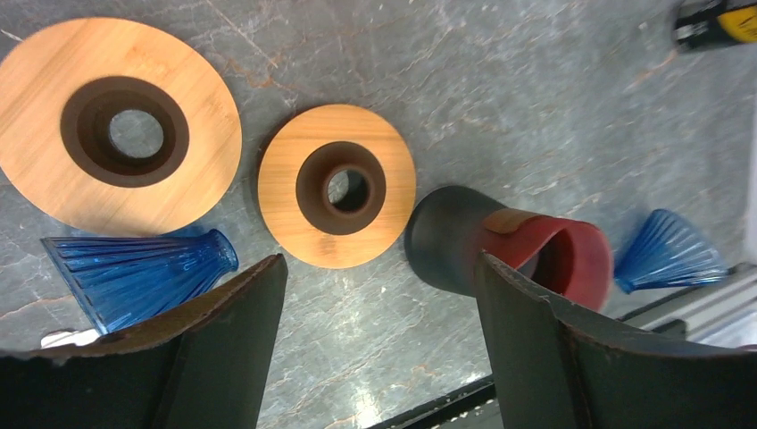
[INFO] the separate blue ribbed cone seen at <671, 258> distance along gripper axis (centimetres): 16.1
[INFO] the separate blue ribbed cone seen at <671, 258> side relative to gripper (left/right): right
